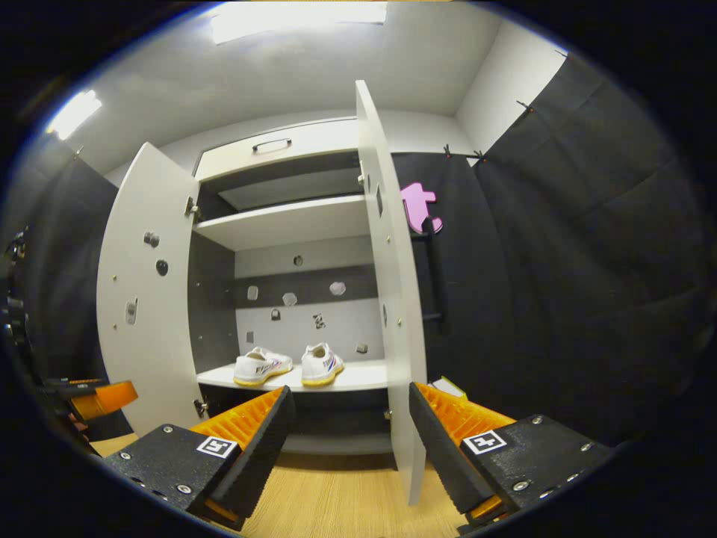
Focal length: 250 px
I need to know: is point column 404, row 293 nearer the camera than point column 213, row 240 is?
Yes
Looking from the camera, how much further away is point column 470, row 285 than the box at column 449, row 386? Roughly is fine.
14 in
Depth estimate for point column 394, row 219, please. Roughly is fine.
10 in
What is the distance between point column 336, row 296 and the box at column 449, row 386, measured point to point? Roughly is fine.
19 in
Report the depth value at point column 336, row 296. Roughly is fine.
31 in
